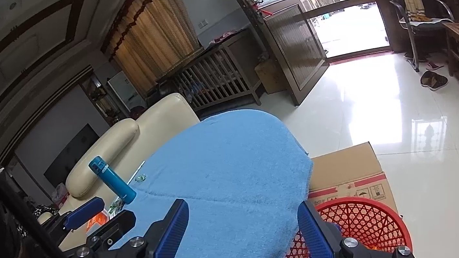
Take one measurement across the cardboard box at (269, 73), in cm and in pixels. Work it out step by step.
Actual size ≈ 39.7 cm
Endpoints: (263, 61), (279, 91)
Size in pixels = √((279 − 263)² + (91 − 61)²) = 34 px
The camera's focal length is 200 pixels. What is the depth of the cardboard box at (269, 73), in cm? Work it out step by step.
Depth = focal length × actual size ÷ size in pixels = 200 × 39.7 ÷ 34 = 233.5 cm
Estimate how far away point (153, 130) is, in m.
1.037
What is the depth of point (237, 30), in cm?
225.2
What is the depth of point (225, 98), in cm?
245.0
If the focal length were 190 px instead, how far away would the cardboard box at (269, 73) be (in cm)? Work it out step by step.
Depth = focal length × actual size ÷ size in pixels = 190 × 39.7 ÷ 34 = 221.9 cm
